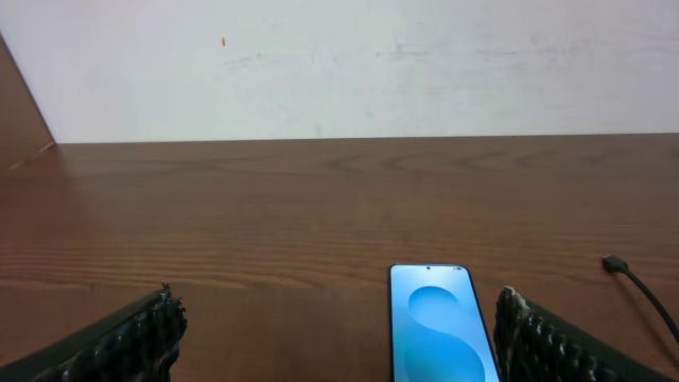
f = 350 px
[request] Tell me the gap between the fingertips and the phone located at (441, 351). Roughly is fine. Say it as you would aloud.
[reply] nineteen centimetres
